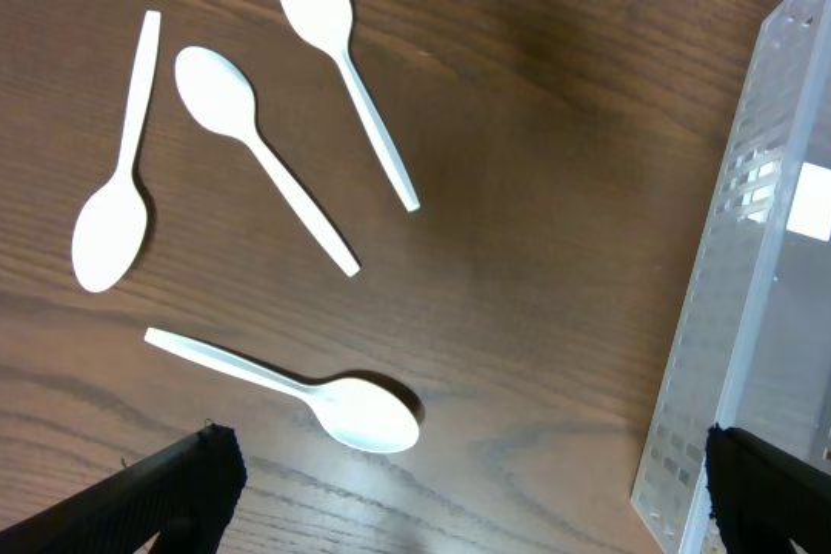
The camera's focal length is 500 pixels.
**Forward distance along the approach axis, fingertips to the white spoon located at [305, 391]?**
15.7 centimetres

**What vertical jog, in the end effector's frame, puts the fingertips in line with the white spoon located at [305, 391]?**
11.2 centimetres down

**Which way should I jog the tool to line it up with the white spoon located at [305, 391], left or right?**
Left

